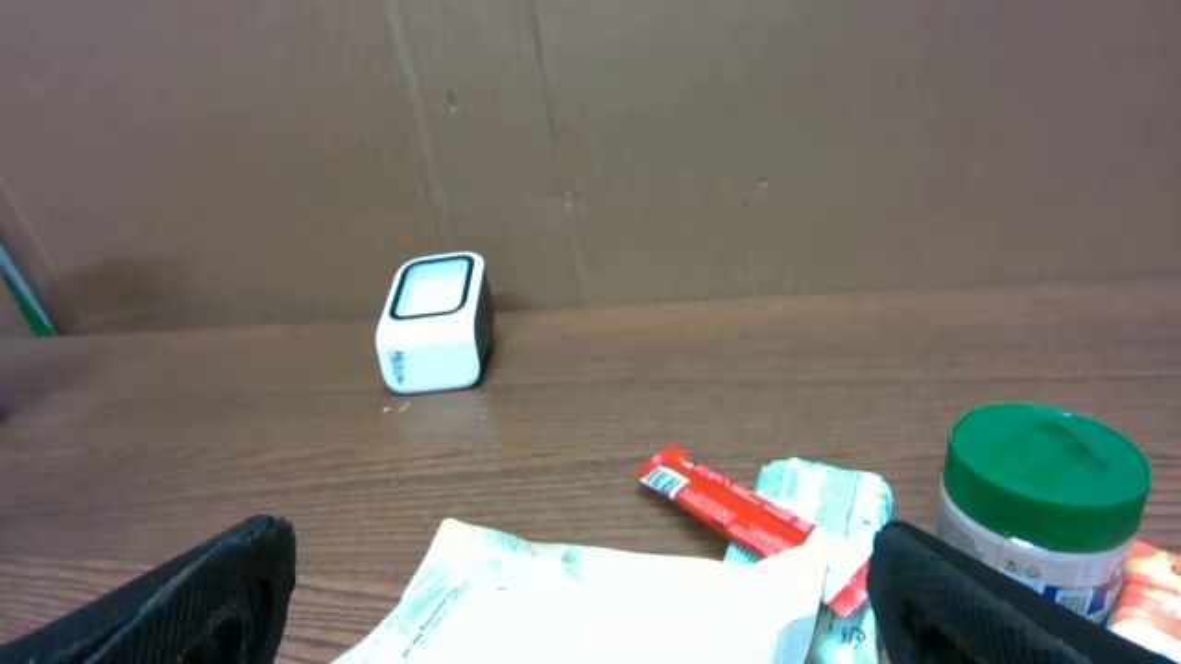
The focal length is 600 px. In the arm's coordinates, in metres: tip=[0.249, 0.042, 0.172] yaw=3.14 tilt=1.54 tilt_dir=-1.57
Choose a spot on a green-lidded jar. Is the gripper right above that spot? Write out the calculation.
Green-lidded jar: pixel (1043, 498)
Spot straight below the gripper: below the picture
Offset right in the picture ≈ 0.146 m
Offset up in the picture ≈ 0.089 m
Picture right, in the arm's axes = (cos(yaw), sin(yaw)) = (cos(3.14), sin(3.14)) = (-1.000, 0.002)
Picture up, in the arm's axes = (-sin(yaw), cos(yaw)) = (-0.002, -1.000)
Move = offset right × picture right + offset up × picture up = 0.146 × (-1.000, 0.002) + 0.089 × (-0.002, -1.000) = (-0.146, -0.089) m
New position = tip + move = (0.249, 0.042) + (-0.146, -0.089) = (0.103, -0.047) m
Distance to move = √((-0.146)² + (-0.089)²) = 0.171 m
Lined up (within 0.02 m)? 0.171 ≥ 0.02, so no
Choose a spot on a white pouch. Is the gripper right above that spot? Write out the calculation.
White pouch: pixel (609, 600)
Spot straight below the gripper: below the picture
Offset right in the picture ≈ -0.012 m
Offset up in the picture ≈ 0.112 m
Picture right, in the arm's axes = (cos(yaw), sin(yaw)) = (cos(3.14), sin(3.14)) = (-1.000, 0.002)
Picture up, in the arm's axes = (-sin(yaw), cos(yaw)) = (-0.002, -1.000)
Move = offset right × picture right + offset up × picture up = -0.012 × (-1.000, 0.002) + 0.112 × (-0.002, -1.000) = (0.012, -0.112) m
New position = tip + move = (0.249, 0.042) + (0.012, -0.112) = (0.261, -0.070) m
Distance to move = √(0.012² + (-0.112)²) = 0.113 m
Lined up (within 0.02 m)? 0.113 ≥ 0.02, so no
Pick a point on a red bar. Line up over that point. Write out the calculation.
Red bar: pixel (726, 498)
Spot straight below the gripper: below the picture
Offset right in the picture ≈ 0.052 m
Offset up in the picture ≈ 0.180 m
Picture right, in the arm's axes = (cos(yaw), sin(yaw)) = (cos(3.14), sin(3.14)) = (-1.000, 0.002)
Picture up, in the arm's axes = (-sin(yaw), cos(yaw)) = (-0.002, -1.000)
Move = offset right × picture right + offset up × picture up = 0.052 × (-1.000, 0.002) + 0.180 × (-0.002, -1.000) = (-0.052, -0.180) m
New position = tip + move = (0.249, 0.042) + (-0.052, -0.180) = (0.197, -0.138) m
Distance to move = √((-0.052)² + (-0.180)²) = 0.187 m
Lined up before the move (within 0.02 m)? 0.187 ≥ 0.02, so no
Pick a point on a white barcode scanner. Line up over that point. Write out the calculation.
White barcode scanner: pixel (438, 323)
Spot straight below the gripper: below the picture
Offset right in the picture ≈ -0.151 m
Offset up in the picture ≈ 0.398 m
Picture right, in the arm's axes = (cos(yaw), sin(yaw)) = (cos(3.14), sin(3.14)) = (-1.000, 0.002)
Picture up, in the arm's axes = (-sin(yaw), cos(yaw)) = (-0.002, -1.000)
Move = offset right × picture right + offset up × picture up = -0.151 × (-1.000, 0.002) + 0.398 × (-0.002, -1.000) = (0.150, -0.398) m
New position = tip + move = (0.249, 0.042) + (0.150, -0.398) = (0.399, -0.356) m
Distance to move = √(0.150² + (-0.398)²) = 0.425 m
Lined up before the move (within 0.02 m)? 0.425 ≥ 0.02, so no
